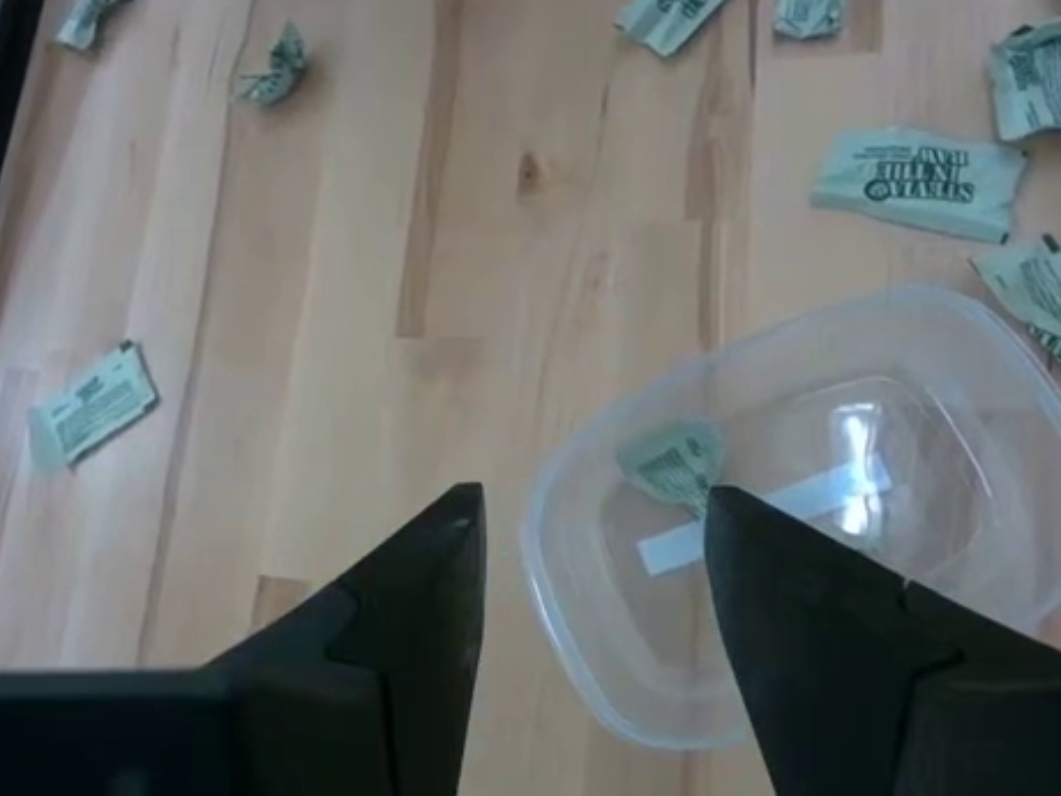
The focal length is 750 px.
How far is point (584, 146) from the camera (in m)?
0.287
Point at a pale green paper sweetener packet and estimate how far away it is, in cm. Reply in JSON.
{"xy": [909, 176], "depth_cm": 24.7}
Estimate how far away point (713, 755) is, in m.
0.232
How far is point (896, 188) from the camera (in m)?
0.248
